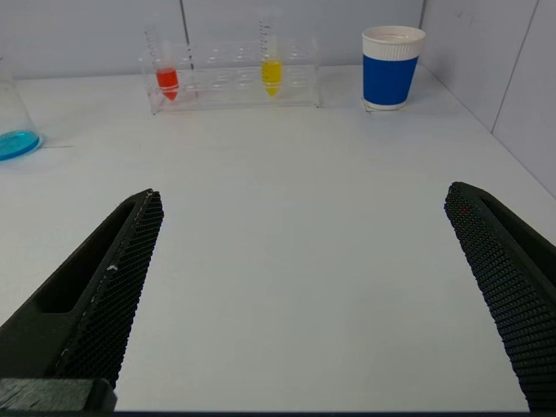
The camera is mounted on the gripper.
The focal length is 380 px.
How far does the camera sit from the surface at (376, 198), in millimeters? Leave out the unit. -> 355
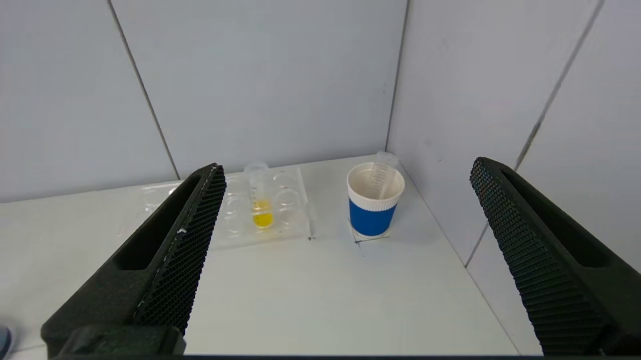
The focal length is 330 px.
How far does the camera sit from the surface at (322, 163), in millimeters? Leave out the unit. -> 612
